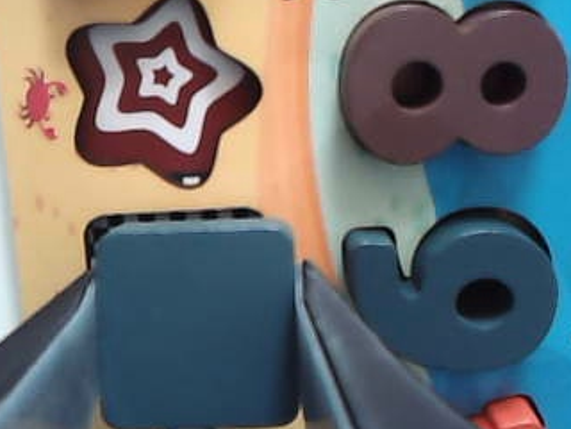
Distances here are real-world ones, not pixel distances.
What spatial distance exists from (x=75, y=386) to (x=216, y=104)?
0.07 m

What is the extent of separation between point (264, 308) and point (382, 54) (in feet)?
0.17

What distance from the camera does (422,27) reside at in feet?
0.46

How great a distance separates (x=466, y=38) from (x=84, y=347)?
8.3 centimetres

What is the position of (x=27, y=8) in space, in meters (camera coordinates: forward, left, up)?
(0.140, 0.046, 0.037)

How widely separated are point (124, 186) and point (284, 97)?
35 millimetres

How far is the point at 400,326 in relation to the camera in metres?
0.16

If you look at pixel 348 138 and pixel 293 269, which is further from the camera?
pixel 348 138

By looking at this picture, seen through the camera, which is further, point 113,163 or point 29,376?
point 113,163

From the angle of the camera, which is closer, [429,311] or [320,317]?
[320,317]

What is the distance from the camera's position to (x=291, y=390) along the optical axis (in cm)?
11.6

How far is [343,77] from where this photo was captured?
144mm

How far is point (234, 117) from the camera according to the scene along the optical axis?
15.2 centimetres

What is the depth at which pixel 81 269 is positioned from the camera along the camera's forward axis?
0.507ft

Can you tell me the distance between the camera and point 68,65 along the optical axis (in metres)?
0.14

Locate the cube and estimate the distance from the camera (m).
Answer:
(197, 324), 0.115 m

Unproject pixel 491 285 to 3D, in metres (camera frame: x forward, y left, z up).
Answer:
(0.162, -0.040, -0.013)

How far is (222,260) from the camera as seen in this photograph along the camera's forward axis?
0.11m
